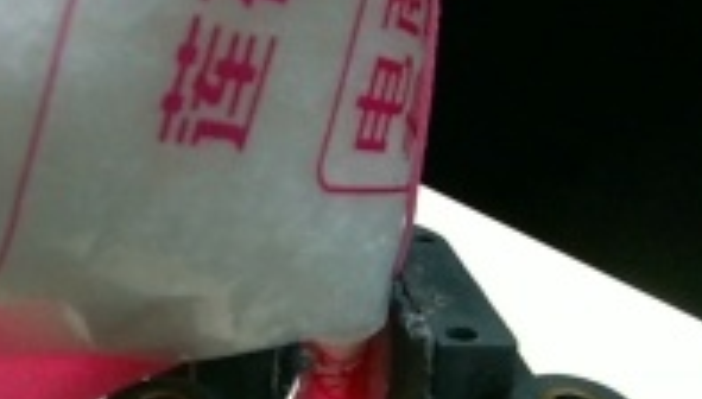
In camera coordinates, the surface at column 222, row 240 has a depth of 6.5 cm.
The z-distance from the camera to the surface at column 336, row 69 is 6.4 cm.
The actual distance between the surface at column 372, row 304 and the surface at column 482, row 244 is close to 24.3 cm.
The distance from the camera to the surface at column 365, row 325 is 8.1 cm.
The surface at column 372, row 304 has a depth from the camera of 8.0 cm.
